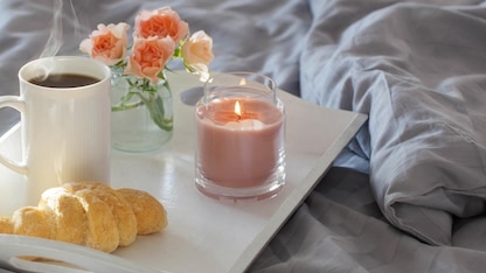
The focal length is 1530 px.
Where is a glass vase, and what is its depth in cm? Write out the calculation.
Location: (140, 113)
Endpoints: (134, 76), (145, 152)
Apparent size = sqrt((145 - 134)^2 + (152 - 76)^2) = 77 px
Real size: about 6.7 cm
Distance from the camera = focal length * real size / apparent size = 1530 * 6.7 / 77 = 133.1 cm
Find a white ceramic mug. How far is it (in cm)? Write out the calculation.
Location: (58, 123)
Endpoints: (34, 204), (73, 56)
Apparent size = sqrt((73 - 34)^2 + (204 - 56)^2) = 153 px
Real size: about 12.1 cm
Distance from the camera = focal length * real size / apparent size = 1530 * 12.1 / 153 = 121.0 cm
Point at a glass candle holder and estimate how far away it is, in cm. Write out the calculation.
Location: (240, 138)
Endpoints: (240, 72), (240, 198)
Apparent size = 198 - 72 = 126 px
Real size: about 10.4 cm
Distance from the camera = focal length * real size / apparent size = 1530 * 10.4 / 126 = 126.3 cm
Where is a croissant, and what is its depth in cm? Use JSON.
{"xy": [83, 217], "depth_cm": 114.6}
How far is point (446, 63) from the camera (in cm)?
147.2
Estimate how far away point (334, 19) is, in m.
1.579
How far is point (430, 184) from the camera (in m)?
1.232
